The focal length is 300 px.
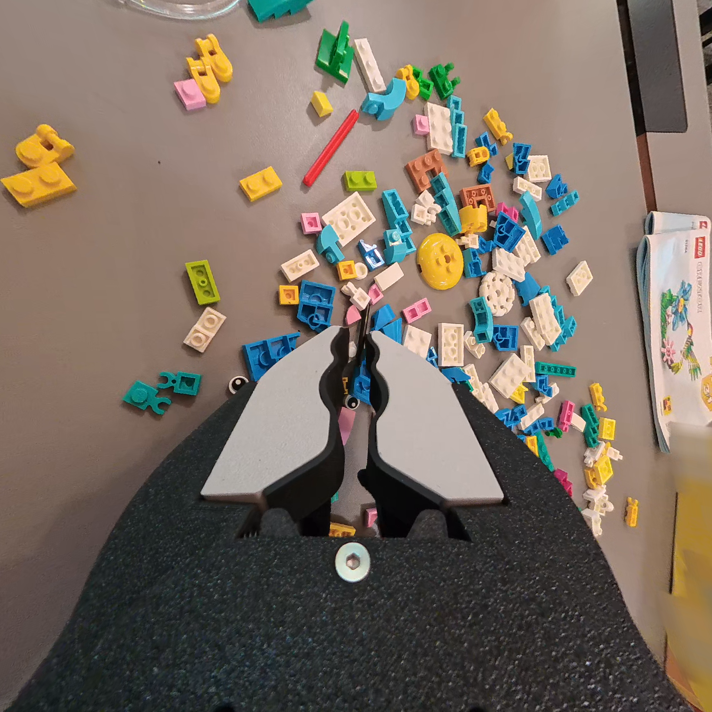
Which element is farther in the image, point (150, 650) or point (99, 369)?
point (99, 369)

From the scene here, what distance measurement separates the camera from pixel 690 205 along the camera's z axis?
0.314 meters

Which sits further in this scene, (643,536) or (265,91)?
(643,536)

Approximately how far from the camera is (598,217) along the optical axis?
0.241 metres

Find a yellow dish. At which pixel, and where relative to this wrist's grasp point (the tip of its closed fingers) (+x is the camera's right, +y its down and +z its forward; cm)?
(440,260), offset (4.6, -4.2, 1.9)

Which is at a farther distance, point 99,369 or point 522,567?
point 99,369

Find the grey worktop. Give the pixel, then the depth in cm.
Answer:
[115,250], 10.9 cm

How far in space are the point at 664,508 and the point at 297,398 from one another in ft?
1.285

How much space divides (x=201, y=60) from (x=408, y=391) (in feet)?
0.492

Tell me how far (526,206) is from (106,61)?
21.6cm

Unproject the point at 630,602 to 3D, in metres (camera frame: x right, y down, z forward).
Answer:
(0.235, 0.212, 0.256)

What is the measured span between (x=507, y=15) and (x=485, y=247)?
160mm

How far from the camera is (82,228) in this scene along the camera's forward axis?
0.105 metres

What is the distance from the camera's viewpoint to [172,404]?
116 mm

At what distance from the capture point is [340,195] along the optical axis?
146 mm

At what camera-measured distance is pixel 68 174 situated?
10.3 cm

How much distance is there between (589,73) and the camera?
23.7cm

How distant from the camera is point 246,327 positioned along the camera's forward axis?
0.418 feet

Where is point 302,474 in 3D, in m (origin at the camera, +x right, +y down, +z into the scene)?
(-0.012, 0.026, 0.067)

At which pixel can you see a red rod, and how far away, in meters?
(331,148), 0.139 meters
